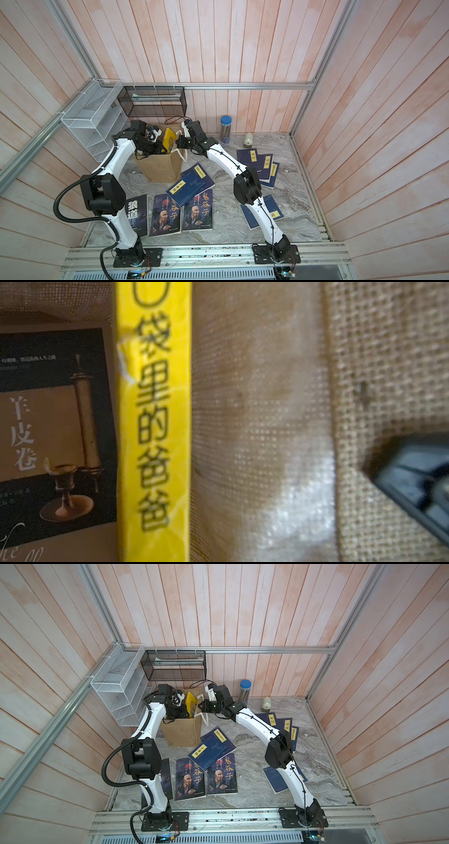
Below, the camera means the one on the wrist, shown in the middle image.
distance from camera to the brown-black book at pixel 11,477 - 7.1 inches
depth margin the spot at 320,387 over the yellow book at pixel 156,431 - 1.4 inches
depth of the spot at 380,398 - 3.2 inches
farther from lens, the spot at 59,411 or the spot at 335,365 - The spot at 59,411
